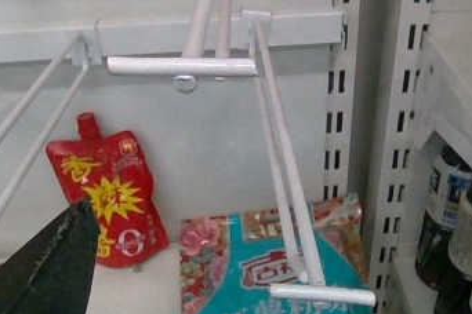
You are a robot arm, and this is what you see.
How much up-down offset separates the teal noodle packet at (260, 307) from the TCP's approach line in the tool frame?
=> Down: 34.5 centimetres.
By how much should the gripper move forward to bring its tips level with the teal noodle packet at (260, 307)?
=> About 26.4 centimetres.
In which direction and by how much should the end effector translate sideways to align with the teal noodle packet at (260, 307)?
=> Left: 2.0 centimetres.
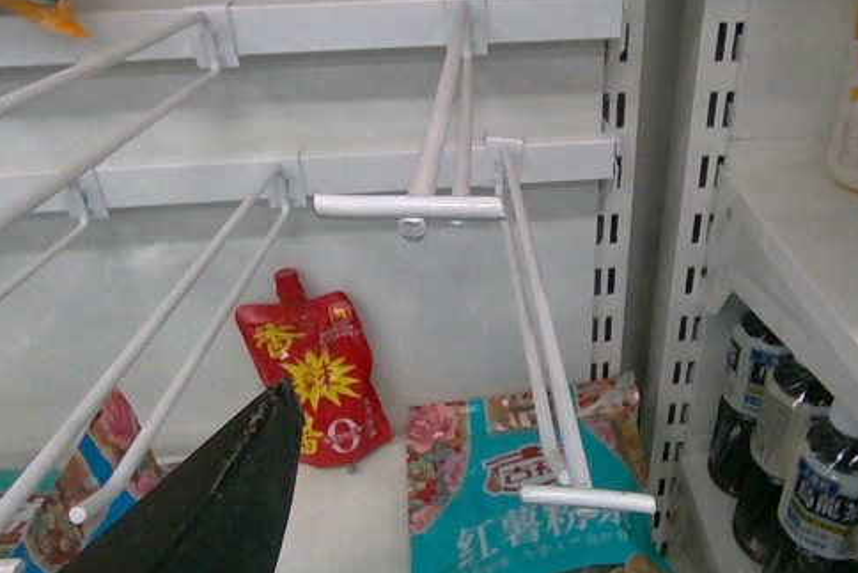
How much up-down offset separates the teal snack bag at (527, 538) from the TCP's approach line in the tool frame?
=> Down: 34.3 centimetres.
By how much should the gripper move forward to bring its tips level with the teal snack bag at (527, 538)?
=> About 24.7 centimetres.
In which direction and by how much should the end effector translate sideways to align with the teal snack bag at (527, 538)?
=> Left: 0.8 centimetres.
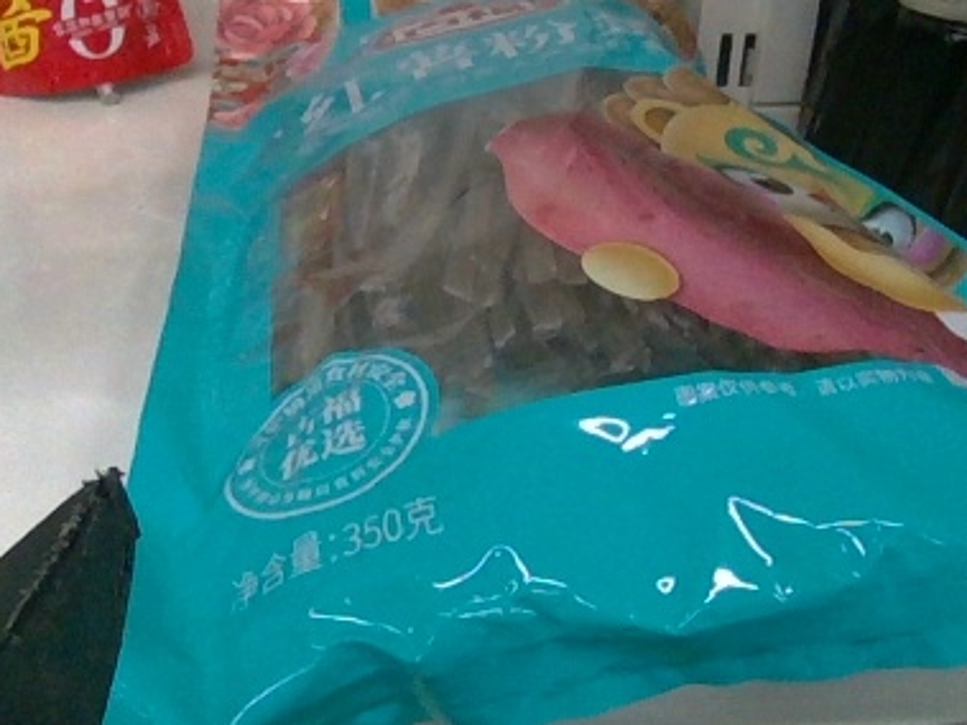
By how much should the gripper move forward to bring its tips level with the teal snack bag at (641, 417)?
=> About 6.4 centimetres.
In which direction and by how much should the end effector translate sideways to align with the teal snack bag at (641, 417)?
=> Right: 2.2 centimetres.
